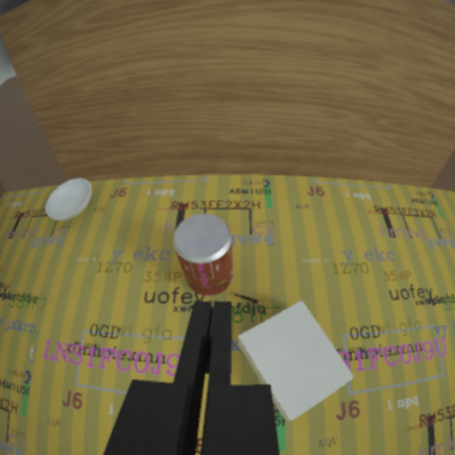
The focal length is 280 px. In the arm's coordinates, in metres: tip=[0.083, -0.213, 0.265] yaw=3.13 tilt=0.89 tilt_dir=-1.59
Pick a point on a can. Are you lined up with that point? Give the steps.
Can: at (204, 253)
Where the gripper would land if it went straight down: (230, 379)
Gap right in the image ≈ -0.029 m
Gap up in the image ≈ 0.133 m
Image right, in the arm's axes = (cos(yaw), sin(yaw)) = (cos(3.13), sin(3.13)) = (-1.000, 0.012)
Image up, in the arm's axes = (-sin(yaw), cos(yaw)) = (-0.012, -1.000)
Move = gap right · image right + gap up · image up = -0.029 · (-1.000, 0.012) + 0.133 · (-0.012, -1.000) = (0.027, -0.133) m
Goal = tip + move = (0.083, -0.213) + (0.027, -0.133) = (0.110, -0.346) m
Distance to move = √(0.027² + (-0.133)²) = 0.136 m
Lined up (within 0.02 m)? 0.136 ≥ 0.02, so no
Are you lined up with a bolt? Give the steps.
Bolt: at (253, 300)
Where the gripper would land if it went straight down: (230, 379)
Gap right in the image ≈ 0.035 m
Gap up in the image ≈ 0.113 m
Image right, in the arm's axes = (cos(yaw), sin(yaw)) = (cos(3.13), sin(3.13)) = (-1.000, 0.012)
Image up, in the arm's axes = (-sin(yaw), cos(yaw)) = (-0.012, -1.000)
Move = gap right · image right + gap up · image up = 0.035 · (-1.000, 0.012) + 0.113 · (-0.012, -1.000) = (-0.036, -0.113) m
Goal = tip + move = (0.083, -0.213) + (-0.036, -0.113) = (0.047, -0.326) m
Distance to move = √((-0.036)² + (-0.113)²) = 0.119 m
Lined up (within 0.02 m)? 0.119 ≥ 0.02, so no
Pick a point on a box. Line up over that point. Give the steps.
Box: at (294, 360)
Where the gripper would land if it went straight down: (230, 379)
Gap right in the image ≈ 0.081 m
Gap up in the image ≈ 0.017 m
Image right, in the arm's axes = (cos(yaw), sin(yaw)) = (cos(3.13), sin(3.13)) = (-1.000, 0.012)
Image up, in the arm's axes = (-sin(yaw), cos(yaw)) = (-0.012, -1.000)
Move = gap right · image right + gap up · image up = 0.081 · (-1.000, 0.012) + 0.017 · (-0.012, -1.000) = (-0.081, -0.016) m
Goal = tip + move = (0.083, -0.213) + (-0.081, -0.016) = (0.002, -0.229) m
Distance to move = √((-0.081)² + (-0.016)²) = 0.083 m
Already lined up (within 0.02 m)? 0.083 ≥ 0.02, so no
